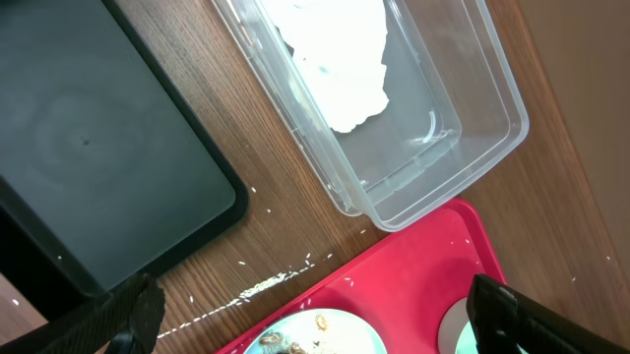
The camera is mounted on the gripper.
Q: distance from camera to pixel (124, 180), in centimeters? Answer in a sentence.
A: Pixel (124, 180) is at a depth of 29.5 cm.
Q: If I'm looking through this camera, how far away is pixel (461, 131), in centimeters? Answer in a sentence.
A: The distance between the lens and pixel (461, 131) is 38.2 cm.
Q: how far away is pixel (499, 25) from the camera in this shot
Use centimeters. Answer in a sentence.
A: The camera sees pixel (499, 25) at a depth of 41.3 cm.
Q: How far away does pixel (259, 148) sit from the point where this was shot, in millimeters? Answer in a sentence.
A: The z-distance from the camera to pixel (259, 148) is 332 mm.
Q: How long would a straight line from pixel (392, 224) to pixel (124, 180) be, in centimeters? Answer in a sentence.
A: The estimated distance from pixel (124, 180) to pixel (392, 224) is 24.6 cm.
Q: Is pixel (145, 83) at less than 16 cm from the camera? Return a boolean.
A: false
